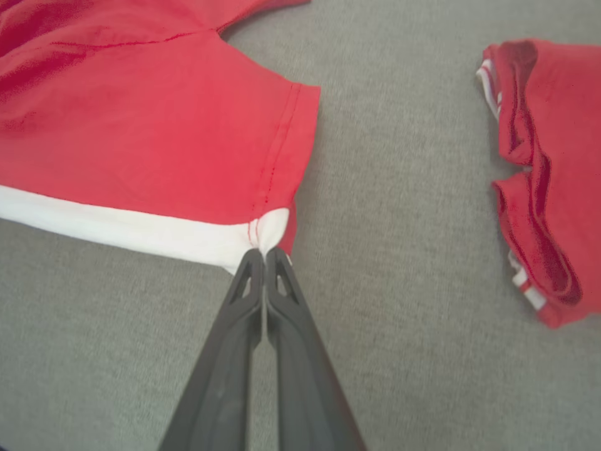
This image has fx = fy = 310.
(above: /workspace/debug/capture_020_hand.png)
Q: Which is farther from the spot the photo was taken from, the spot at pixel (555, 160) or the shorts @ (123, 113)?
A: The shorts @ (123, 113).
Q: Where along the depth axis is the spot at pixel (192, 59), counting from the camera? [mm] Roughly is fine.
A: About 238 millimeters.
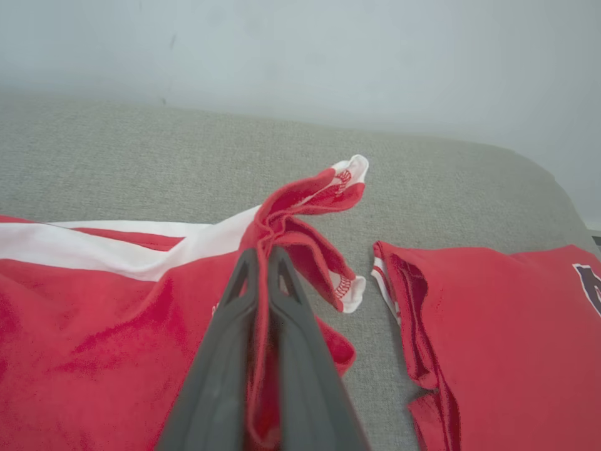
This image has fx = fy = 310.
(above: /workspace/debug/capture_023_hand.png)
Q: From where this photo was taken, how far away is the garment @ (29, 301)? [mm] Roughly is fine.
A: About 152 millimeters.
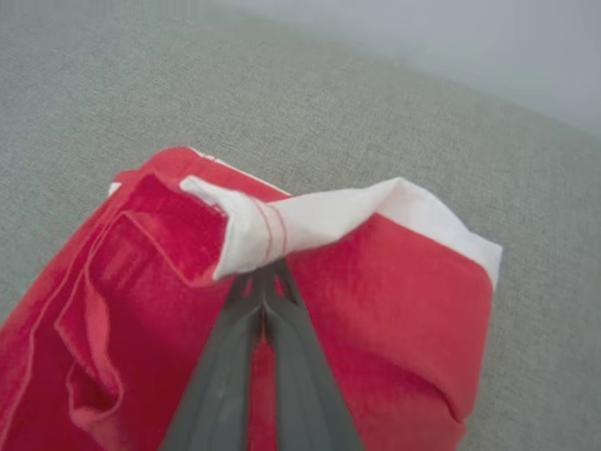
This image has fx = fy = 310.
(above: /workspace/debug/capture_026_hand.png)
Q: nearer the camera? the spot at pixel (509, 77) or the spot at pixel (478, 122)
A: The spot at pixel (478, 122).
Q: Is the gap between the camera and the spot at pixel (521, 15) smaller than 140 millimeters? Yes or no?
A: No.
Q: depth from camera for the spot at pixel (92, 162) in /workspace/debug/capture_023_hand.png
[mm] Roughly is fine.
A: About 251 millimeters.
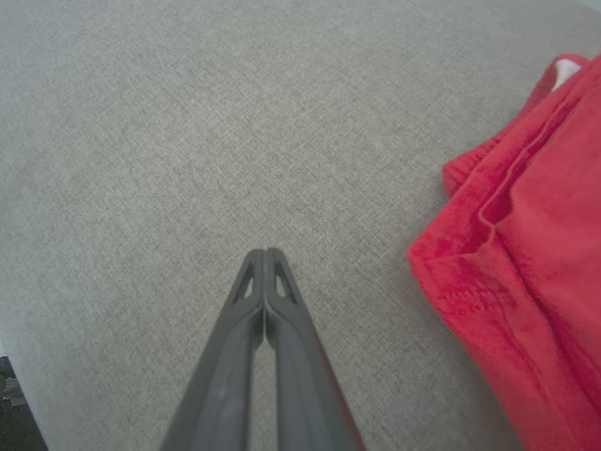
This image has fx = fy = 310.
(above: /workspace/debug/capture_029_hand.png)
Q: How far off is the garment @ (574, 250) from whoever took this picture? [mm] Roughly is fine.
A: About 98 millimeters.
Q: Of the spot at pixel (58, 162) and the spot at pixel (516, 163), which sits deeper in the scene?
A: The spot at pixel (58, 162).
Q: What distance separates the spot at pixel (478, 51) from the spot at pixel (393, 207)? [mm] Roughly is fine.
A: About 125 millimeters.
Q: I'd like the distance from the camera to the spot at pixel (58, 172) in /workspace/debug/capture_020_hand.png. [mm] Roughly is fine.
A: About 198 millimeters.
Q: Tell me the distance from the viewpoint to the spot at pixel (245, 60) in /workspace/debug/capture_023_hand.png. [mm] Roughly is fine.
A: About 422 millimeters.
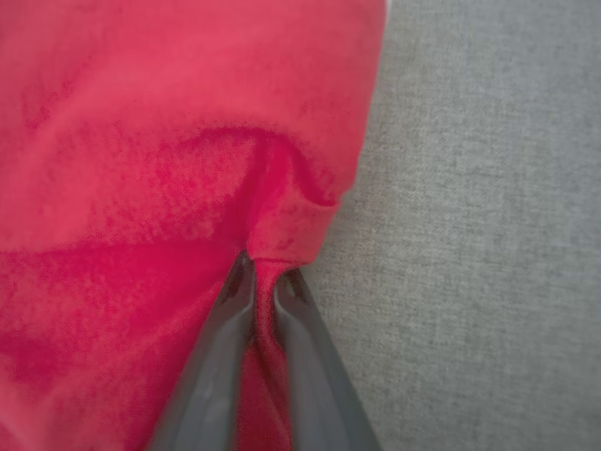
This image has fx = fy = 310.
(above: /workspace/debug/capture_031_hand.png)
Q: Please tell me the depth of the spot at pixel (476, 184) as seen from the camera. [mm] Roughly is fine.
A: About 101 millimeters.
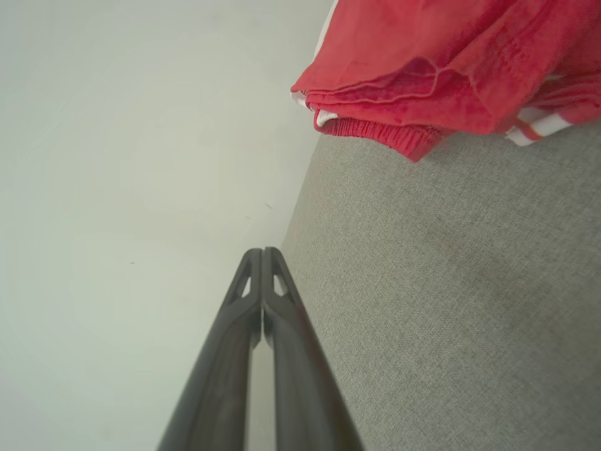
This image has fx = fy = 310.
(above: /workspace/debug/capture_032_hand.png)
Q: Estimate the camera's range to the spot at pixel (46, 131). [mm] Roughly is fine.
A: About 413 millimeters.
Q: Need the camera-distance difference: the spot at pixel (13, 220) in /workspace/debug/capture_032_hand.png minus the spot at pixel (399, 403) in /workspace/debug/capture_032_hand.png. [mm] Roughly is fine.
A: About 230 millimeters.
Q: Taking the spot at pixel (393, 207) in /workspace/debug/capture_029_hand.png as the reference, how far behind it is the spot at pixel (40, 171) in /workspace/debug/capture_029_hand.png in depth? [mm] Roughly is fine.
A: About 28 millimeters.
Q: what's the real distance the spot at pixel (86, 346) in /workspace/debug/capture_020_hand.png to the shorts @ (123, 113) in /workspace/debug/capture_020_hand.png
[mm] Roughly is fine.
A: About 165 millimeters.
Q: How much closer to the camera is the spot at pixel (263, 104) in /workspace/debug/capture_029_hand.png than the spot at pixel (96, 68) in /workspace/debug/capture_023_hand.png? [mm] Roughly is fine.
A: 235 millimeters.
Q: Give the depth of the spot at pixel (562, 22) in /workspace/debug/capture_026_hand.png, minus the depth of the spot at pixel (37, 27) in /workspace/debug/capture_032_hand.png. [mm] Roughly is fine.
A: -69 millimeters.
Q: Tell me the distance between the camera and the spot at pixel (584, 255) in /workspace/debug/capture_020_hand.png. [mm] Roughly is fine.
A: About 140 millimeters.
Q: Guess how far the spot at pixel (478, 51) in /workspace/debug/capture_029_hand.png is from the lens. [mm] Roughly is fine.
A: About 200 millimeters.
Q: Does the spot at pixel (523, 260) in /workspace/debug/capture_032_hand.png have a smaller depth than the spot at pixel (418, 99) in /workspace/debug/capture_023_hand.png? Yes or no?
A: Yes.
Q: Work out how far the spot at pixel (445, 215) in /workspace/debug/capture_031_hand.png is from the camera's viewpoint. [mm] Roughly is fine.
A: About 99 millimeters.
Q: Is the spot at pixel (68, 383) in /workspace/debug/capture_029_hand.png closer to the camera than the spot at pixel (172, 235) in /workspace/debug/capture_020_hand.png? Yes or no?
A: Yes.
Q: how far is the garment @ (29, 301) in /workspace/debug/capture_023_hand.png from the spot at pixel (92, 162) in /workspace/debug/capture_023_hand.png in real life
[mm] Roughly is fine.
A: About 140 millimeters.
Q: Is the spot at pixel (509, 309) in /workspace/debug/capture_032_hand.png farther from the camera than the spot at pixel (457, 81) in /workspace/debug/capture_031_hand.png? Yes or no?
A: Yes.
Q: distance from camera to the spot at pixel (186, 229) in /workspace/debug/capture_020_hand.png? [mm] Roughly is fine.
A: About 177 millimeters.
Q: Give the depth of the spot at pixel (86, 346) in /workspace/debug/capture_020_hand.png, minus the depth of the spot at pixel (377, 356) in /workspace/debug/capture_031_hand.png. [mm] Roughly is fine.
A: 77 millimeters.
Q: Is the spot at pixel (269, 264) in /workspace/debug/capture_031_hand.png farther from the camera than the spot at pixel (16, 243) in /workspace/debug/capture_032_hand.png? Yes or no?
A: No.
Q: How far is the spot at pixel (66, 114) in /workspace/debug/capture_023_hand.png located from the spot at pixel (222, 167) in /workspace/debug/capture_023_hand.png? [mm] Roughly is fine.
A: About 171 millimeters.
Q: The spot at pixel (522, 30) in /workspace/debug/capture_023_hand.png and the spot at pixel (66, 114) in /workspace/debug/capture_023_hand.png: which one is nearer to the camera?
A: The spot at pixel (66, 114) in /workspace/debug/capture_023_hand.png.
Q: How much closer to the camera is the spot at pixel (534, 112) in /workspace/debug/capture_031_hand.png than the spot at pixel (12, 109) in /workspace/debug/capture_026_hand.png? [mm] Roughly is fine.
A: 88 millimeters.
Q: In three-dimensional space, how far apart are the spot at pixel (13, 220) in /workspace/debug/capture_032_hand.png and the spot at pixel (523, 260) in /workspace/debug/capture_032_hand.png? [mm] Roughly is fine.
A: About 615 millimeters.
